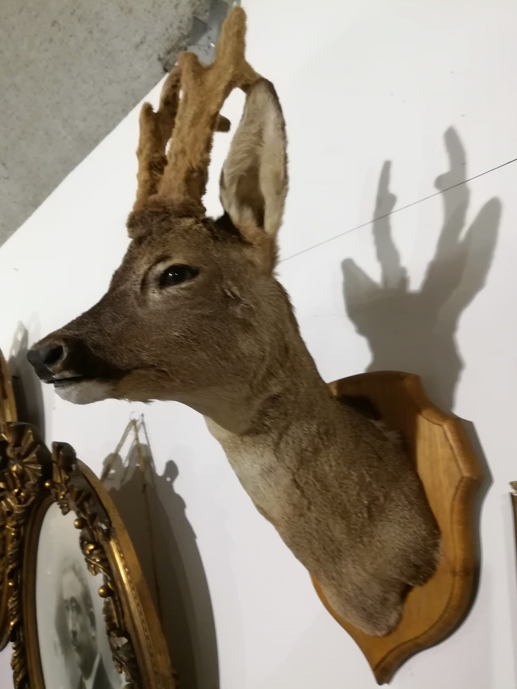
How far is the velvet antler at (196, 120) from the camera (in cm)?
45.8
